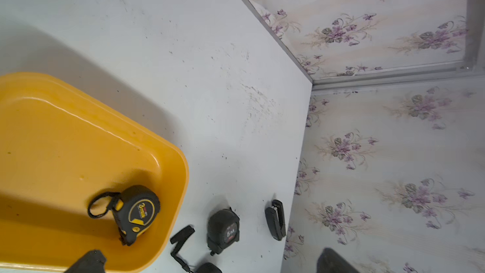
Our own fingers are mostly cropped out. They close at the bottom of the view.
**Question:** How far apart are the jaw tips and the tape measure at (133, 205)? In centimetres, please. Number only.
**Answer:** 23.8

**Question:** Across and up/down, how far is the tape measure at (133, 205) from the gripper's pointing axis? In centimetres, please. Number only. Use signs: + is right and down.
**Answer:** -10.7, 13.0

